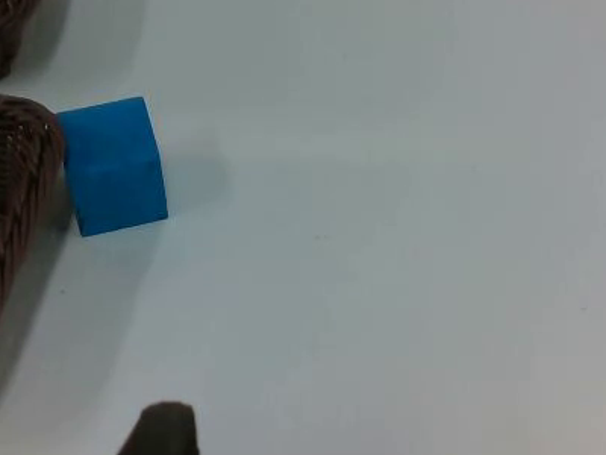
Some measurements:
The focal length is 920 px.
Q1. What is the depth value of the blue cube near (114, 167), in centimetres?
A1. 46.3 centimetres

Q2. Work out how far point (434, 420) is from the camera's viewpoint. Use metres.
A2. 0.430 metres

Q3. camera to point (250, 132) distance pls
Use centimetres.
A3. 54.6 centimetres

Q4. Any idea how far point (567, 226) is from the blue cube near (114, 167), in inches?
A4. 9.5 inches

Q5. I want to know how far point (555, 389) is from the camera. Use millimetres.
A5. 442 millimetres

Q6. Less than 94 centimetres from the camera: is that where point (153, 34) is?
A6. yes

